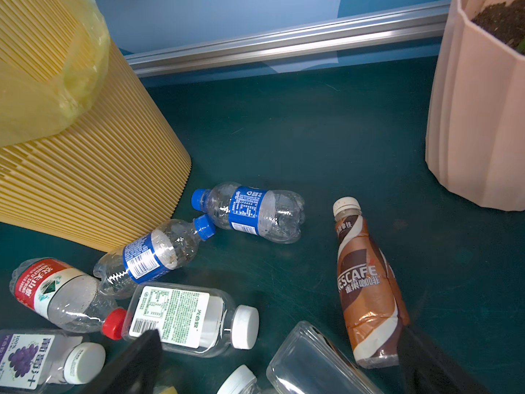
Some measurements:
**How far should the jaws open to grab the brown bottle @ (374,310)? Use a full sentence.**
The brown bottle @ (374,310) is approximately 5.4 cm in width.

